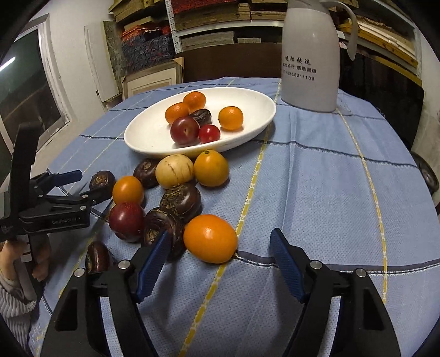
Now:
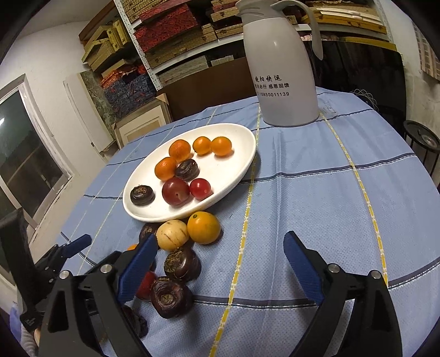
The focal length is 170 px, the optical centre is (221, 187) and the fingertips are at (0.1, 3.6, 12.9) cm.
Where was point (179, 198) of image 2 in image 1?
[187, 136]
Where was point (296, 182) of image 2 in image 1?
[308, 153]
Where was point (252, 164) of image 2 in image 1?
[267, 128]
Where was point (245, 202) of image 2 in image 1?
[256, 158]
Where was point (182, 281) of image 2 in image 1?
[182, 219]
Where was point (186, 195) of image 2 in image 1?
[193, 136]
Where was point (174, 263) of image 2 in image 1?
[175, 197]
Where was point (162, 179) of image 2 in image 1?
[172, 120]
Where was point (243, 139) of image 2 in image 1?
[262, 104]
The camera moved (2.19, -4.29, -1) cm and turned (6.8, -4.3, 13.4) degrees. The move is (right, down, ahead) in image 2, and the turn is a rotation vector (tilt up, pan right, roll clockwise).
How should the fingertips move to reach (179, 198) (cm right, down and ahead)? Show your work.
Match in image 1: (187, 136)
Lens distortion: small
Corrected for the turn = (187, 136) rotated by (-6.8, 4.3, -13.4) degrees = (193, 165)
Shift in y = 165 - 198 = -33 px
Pixels from centre = 165 - 187 = -22 px
Depth = (focal length * move down - pixels from centre * move ahead) / shift = (170 * (-4.29) - (-22) * (-1)) / (-33) = (-729.3 - 22) / (-33) = -751.3 / (-33) = 22.8 cm
Right of the camera = (x - centre x) * depth / focal length = (179 - 221) * 22.8 / 170 = -5.6 cm
Down from the camera = (y - centre y) * depth / focal length = (198 - 187) * 22.8 / 170 = 1.5 cm
Offset = (right, down, depth) - fingertips = (-5.6, 1.5, 22.8) - (0.1, 3.6, 12.9) = (-5.7, -2.1, 9.9) cm
Between the fingers? no
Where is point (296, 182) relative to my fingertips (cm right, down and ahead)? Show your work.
Match in image 1: (308, 153)
Lens distortion: too large to triangulate
Depth: about 21.0 cm
Right of the camera: about 9.9 cm
Down from the camera: about -0.7 cm
Offset = (right, down, depth) - fingertips = (9.9, -0.7, 21.0) - (0.1, 3.6, 12.9) = (9.8, -4.3, 8.1) cm
Between the fingers? no
